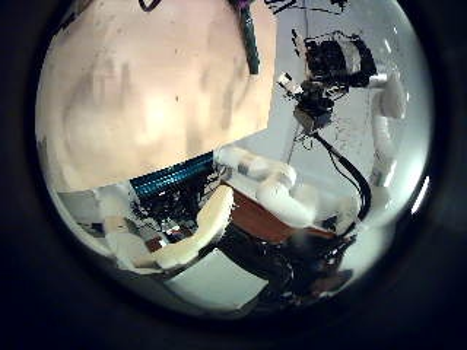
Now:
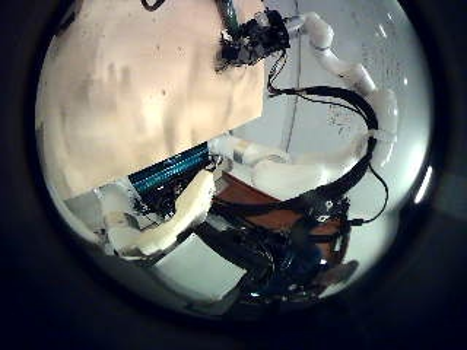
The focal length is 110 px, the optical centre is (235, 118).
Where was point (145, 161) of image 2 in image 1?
[149, 166]
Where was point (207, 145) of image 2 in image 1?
[213, 154]
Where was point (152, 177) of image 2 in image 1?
[154, 182]
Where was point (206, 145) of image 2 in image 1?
[212, 154]
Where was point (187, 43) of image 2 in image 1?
[203, 51]
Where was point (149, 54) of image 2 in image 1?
[165, 58]
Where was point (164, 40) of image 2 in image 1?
[181, 45]
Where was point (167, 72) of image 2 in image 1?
[181, 78]
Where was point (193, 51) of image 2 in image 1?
[208, 60]
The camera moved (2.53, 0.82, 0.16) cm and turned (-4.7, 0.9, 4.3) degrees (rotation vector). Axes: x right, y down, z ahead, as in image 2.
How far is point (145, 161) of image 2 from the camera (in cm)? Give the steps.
Match in image 1: (149, 166)
Lens distortion: too large to triangulate
Depth by eye ≈ 22.6 cm
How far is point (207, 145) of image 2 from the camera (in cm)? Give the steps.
Match in image 1: (213, 154)
Lens distortion: small
Without the rotation = (213, 154) rotated by (4.7, -0.9, -4.3) degrees = (214, 146)
Parallax in x = 214 − 207 = 7 px, too small to triangulate
Depth by eye ≈ 46.2 cm
